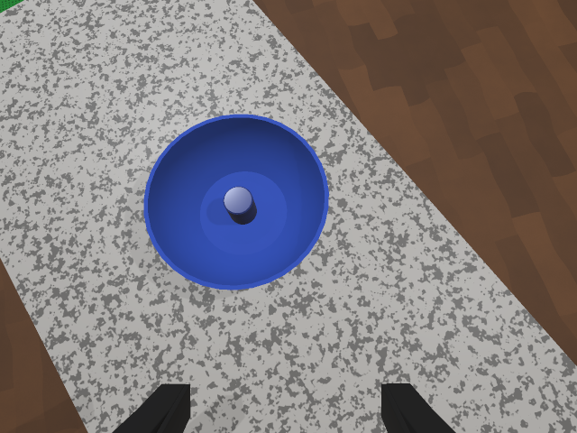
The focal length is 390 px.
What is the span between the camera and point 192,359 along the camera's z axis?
0.917 feet

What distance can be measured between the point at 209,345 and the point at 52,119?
0.24 metres

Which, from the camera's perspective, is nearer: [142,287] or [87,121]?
[142,287]

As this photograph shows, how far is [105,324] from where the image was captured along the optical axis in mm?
288

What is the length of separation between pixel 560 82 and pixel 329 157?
214 mm

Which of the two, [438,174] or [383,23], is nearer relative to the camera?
[438,174]

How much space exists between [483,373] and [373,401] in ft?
0.26

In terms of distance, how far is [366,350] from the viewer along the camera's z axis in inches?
10.94

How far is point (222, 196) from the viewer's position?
0.31 meters

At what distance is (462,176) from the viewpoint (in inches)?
12.37

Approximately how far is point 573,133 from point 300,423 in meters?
0.32

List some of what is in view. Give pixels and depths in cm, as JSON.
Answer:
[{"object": "cylinder", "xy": [240, 205], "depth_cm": 27.7}, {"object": "bowl", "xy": [201, 214], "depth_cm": 30.6}]

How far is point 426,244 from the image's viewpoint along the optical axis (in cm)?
29.9

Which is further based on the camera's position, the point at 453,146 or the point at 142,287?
the point at 453,146

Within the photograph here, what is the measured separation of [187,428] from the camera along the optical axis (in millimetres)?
267

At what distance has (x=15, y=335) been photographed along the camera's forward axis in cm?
28.9

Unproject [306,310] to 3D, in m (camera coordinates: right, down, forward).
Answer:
(0.014, 0.070, 0.287)

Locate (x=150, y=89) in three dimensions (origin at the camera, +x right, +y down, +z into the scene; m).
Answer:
(-0.124, -0.113, 0.346)
